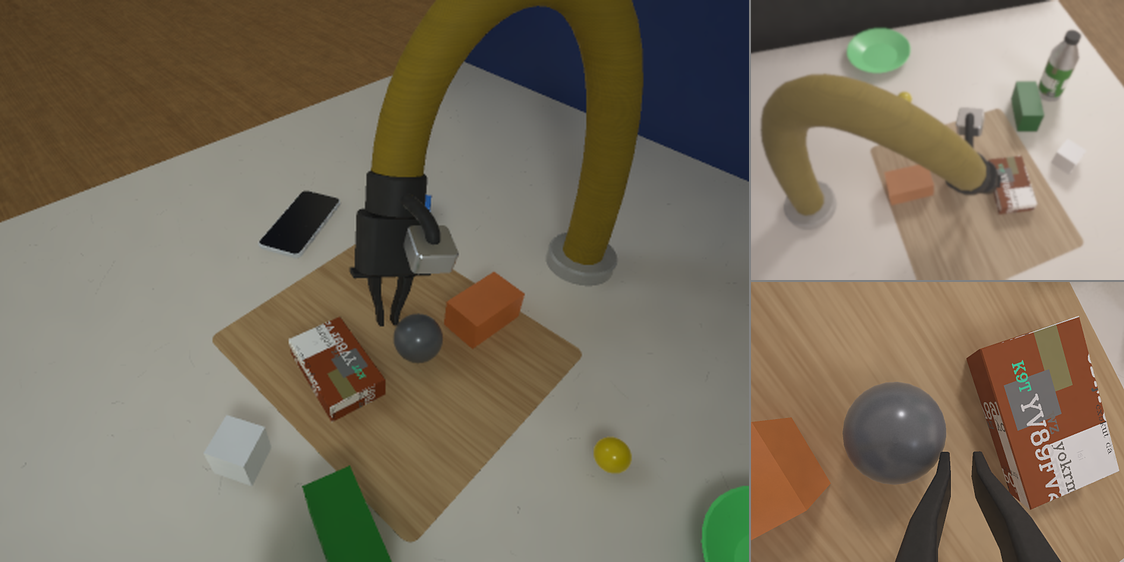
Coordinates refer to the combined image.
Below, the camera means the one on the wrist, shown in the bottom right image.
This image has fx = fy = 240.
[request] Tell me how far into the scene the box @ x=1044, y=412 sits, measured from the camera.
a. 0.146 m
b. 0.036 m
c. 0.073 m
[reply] a
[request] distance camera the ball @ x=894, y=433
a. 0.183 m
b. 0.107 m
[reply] b
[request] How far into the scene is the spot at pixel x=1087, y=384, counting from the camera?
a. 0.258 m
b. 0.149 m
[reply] b
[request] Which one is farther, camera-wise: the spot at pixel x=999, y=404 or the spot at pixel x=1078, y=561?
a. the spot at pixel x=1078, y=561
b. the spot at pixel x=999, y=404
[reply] a
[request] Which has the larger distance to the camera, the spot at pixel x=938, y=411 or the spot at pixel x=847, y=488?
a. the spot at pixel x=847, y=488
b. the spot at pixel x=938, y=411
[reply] a
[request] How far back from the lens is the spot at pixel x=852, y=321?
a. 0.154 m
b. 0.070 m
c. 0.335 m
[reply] a
